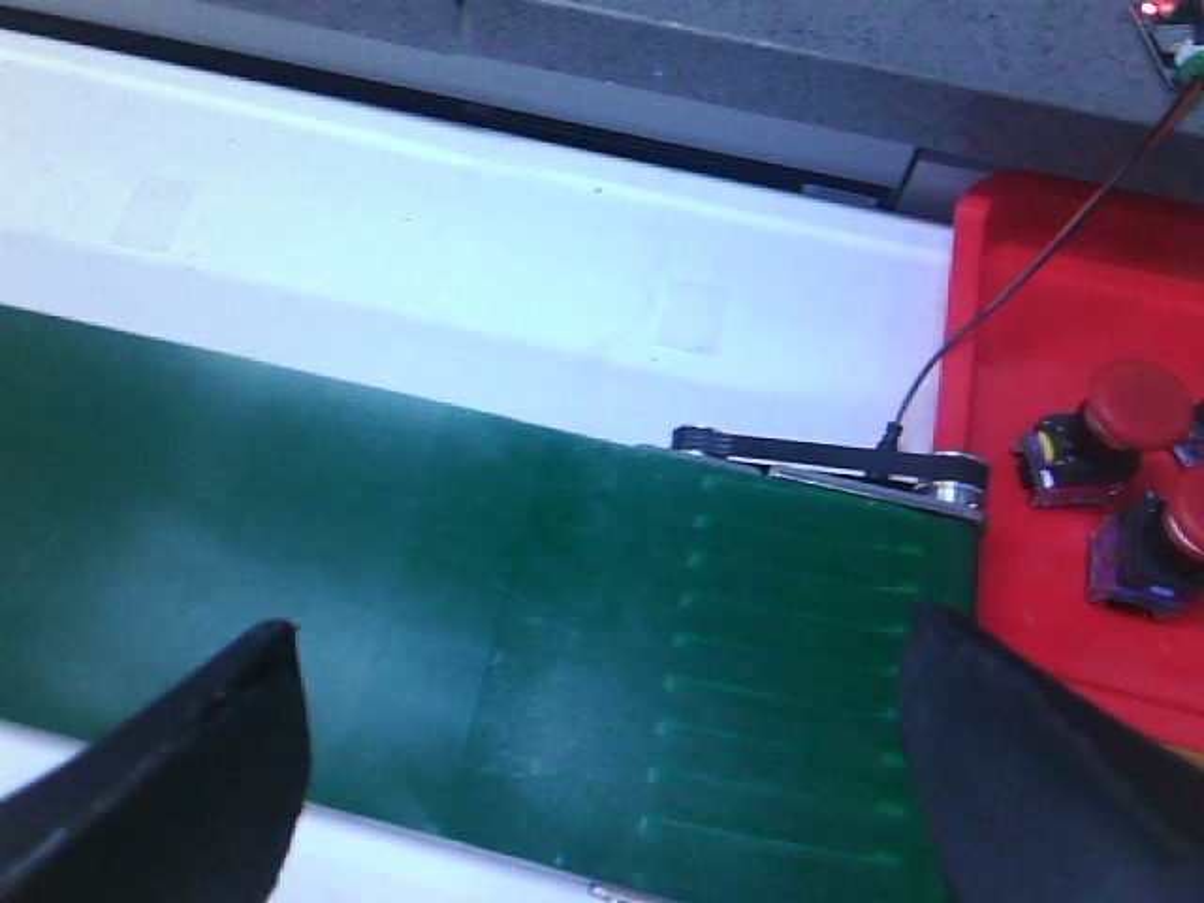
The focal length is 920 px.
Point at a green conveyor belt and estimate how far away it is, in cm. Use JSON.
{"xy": [599, 659], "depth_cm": 31.3}
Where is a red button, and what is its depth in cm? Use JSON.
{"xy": [1139, 405], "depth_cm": 34.6}
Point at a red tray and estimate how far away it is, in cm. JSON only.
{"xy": [1118, 292], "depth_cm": 46.0}
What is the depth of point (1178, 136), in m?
0.387
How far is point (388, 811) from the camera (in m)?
0.292
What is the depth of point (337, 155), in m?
0.497
